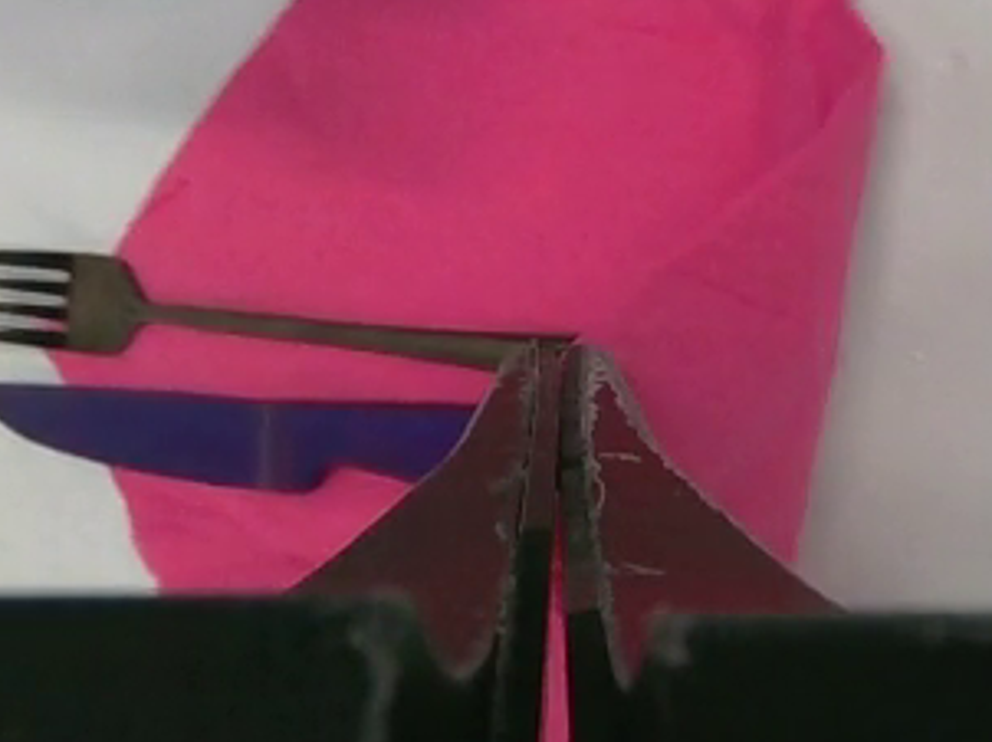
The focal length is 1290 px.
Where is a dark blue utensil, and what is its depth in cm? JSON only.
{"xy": [280, 448], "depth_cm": 26.7}
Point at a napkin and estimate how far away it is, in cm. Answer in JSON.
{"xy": [566, 90], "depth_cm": 23.7}
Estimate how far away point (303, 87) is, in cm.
27.2
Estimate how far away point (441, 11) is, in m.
0.25
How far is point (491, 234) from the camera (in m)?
0.24
